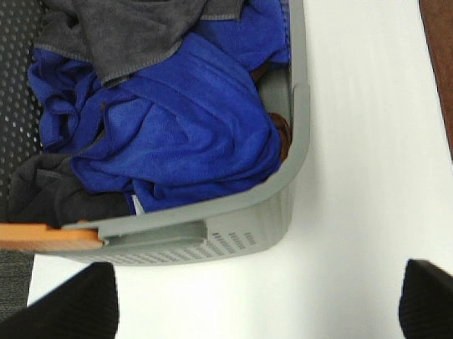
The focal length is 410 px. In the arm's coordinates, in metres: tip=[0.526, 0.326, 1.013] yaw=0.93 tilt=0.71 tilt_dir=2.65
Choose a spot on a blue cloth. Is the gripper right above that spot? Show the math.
Blue cloth: pixel (190, 137)
Where the gripper would land: (289, 315)
Gap right in the image ~ -0.084 m
Gap up in the image ~ 0.151 m
Image right, in the arm's axes = (cos(yaw), sin(yaw)) = (cos(0.93), sin(0.93)) = (0.598, 0.802)
Image up, in the arm's axes = (-sin(yaw), cos(yaw)) = (-0.802, 0.598)
Move = gap right * image right + gap up * image up = -0.084 * (0.598, 0.802) + 0.151 * (-0.802, 0.598) = (-0.171, 0.023) m
New position = tip + move = (0.526, 0.326) + (-0.171, 0.023) = (0.355, 0.349) m
Distance to move = sqrt((-0.171)**2 + 0.023**2) = 0.173 m
Lined up (within 0.02 m)? 0.173 >= 0.02, so no
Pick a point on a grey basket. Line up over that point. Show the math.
Grey basket: pixel (245, 223)
Where the gripper would land: (289, 315)
Gap right in the image ~ -0.023 m
Gap up in the image ~ 0.053 m
Image right, in the arm's axes = (cos(yaw), sin(yaw)) = (cos(0.93), sin(0.93)) = (0.598, 0.802)
Image up, in the arm's axes = (-sin(yaw), cos(yaw)) = (-0.802, 0.598)
Move = gap right * image right + gap up * image up = -0.023 * (0.598, 0.802) + 0.053 * (-0.802, 0.598) = (-0.056, 0.013) m
New position = tip + move = (0.526, 0.326) + (-0.056, 0.013) = (0.470, 0.339) m
Distance to move = sqrt((-0.056)**2 + 0.013**2) = 0.057 m
Lined up already (within 0.02 m)? 0.057 >= 0.02, so no
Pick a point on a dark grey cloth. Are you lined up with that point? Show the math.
Dark grey cloth: pixel (48, 194)
Where the gripper would land: (289, 315)
Gap right in the image ~ -0.204 m
Gap up in the image ~ 0.098 m
Image right, in the arm's axes = (cos(yaw), sin(yaw)) = (cos(0.93), sin(0.93)) = (0.598, 0.802)
Image up, in the arm's axes = (-sin(yaw), cos(yaw)) = (-0.802, 0.598)
Move = gap right * image right + gap up * image up = -0.204 * (0.598, 0.802) + 0.098 * (-0.802, 0.598) = (-0.201, -0.105) m
New position = tip + move = (0.526, 0.326) + (-0.201, -0.105) = (0.325, 0.221) m
Distance to move = sqrt((-0.201)**2 + (-0.105)**2) = 0.227 m
Lined up (within 0.02 m)? 0.227 >= 0.02, so no
